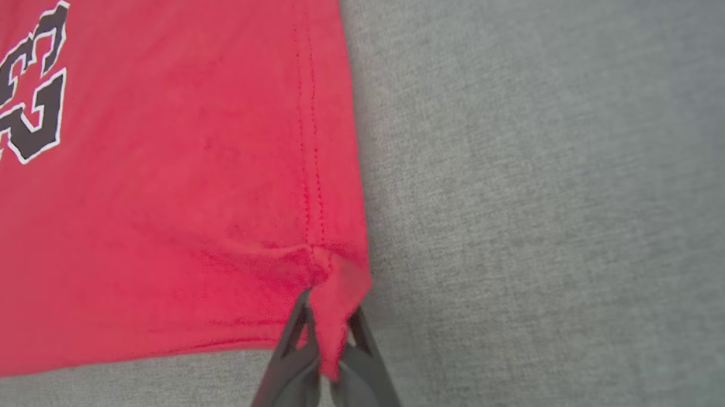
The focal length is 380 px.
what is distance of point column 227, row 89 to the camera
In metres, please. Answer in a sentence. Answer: In camera coordinates, point column 227, row 89 has a depth of 0.140 metres.
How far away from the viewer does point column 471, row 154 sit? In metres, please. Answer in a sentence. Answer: The distance from the camera to point column 471, row 154 is 0.111 metres.
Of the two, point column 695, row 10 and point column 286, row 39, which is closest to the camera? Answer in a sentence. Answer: The nearer to the camera, of point column 695, row 10 and point column 286, row 39, is point column 695, row 10.
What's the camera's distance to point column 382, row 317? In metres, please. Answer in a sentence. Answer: Measured from the camera, point column 382, row 317 is 0.106 metres away.
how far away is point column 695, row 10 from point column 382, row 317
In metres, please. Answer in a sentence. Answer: The estimated distance from point column 695, row 10 to point column 382, row 317 is 0.107 metres.
